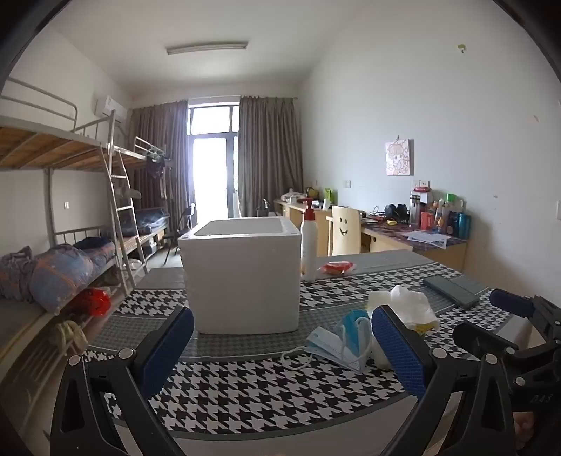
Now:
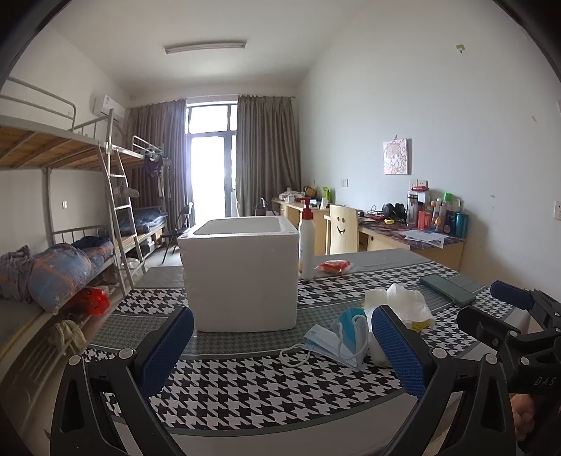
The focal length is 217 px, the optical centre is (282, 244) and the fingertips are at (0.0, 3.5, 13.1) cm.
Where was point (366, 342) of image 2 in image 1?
[369, 345]
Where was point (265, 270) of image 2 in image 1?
[268, 268]
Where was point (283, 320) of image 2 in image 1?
[285, 322]
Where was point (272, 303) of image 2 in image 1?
[275, 303]
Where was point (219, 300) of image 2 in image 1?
[220, 298]
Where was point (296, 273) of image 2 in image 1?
[298, 274]
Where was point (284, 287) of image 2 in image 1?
[286, 289]
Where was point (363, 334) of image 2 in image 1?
[366, 336]
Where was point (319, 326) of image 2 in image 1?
[321, 329]
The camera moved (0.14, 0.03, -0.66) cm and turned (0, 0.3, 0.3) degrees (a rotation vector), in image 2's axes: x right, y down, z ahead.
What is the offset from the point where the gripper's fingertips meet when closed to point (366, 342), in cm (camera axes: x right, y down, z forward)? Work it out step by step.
Match in image 1: (369, 345)
Lens distortion: too large to triangulate
Estimated depth ~ 23.2 cm
Right of the camera ~ 10.4 cm
Down from the camera ~ 12.1 cm
From the fingertips = (right, down, depth) - fingertips = (10.4, 12.1, 23.2) - (0.0, 3.5, 13.1) = (10.4, 8.6, 10.1) cm
If I closed now, would that point be between the fingertips? no
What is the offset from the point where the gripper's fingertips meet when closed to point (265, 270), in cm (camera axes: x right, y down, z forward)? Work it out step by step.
Match in image 1: (268, 268)
Lens distortion: small
Corrected for the turn = (268, 268) rotated by (0, -0.3, -0.3) degrees = (267, 268)
Shift in x = 267 - 265 = 2 px, too small to triangulate
Estimated depth ~ 30.1 cm
Right of the camera ~ -2.2 cm
Down from the camera ~ 3.6 cm
From the fingertips = (right, down, depth) - fingertips = (-2.2, 3.6, 30.1) - (0.0, 3.5, 13.1) = (-2.2, 0.1, 17.0) cm
If I closed now, would that point be between the fingertips? no
